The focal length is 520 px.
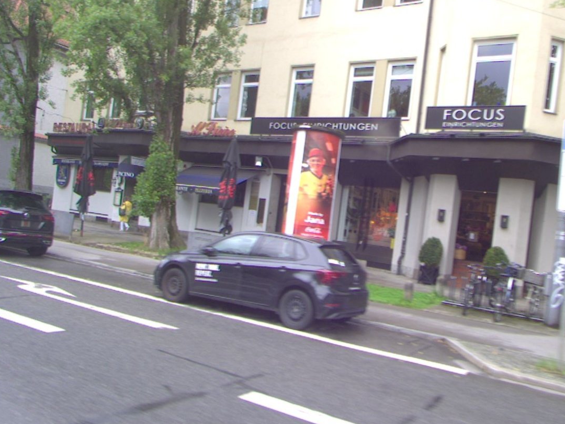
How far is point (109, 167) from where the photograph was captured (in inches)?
1175

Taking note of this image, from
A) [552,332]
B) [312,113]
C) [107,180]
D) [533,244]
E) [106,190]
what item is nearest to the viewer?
[552,332]

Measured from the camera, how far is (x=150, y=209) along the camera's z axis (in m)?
17.4

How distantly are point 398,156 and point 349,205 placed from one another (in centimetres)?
535

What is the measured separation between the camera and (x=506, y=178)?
1539 cm

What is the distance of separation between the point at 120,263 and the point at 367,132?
31.6ft

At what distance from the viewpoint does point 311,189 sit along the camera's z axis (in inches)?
562

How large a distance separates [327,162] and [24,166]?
14514 mm

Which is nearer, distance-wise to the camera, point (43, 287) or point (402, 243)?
point (43, 287)

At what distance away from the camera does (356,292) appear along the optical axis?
826 centimetres

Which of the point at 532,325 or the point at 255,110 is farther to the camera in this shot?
the point at 255,110

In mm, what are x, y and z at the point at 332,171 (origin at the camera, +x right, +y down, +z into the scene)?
(1424, -1089, 14403)

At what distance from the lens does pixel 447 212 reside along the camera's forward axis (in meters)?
16.5

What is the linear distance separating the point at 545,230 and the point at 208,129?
15193 millimetres

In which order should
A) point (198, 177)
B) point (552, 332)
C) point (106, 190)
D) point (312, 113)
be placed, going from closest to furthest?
point (552, 332) < point (312, 113) < point (198, 177) < point (106, 190)

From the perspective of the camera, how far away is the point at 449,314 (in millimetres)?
10708

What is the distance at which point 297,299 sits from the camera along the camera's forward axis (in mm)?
8158

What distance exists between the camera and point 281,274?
8.31m

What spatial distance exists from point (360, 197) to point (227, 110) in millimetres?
8900

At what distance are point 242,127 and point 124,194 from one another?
7215mm

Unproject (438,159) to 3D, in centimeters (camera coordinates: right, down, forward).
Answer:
(481, -158, 1558)

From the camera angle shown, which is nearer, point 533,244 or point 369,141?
point 533,244

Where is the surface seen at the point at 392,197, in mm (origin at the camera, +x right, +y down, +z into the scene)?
(5602, -736, 25774)
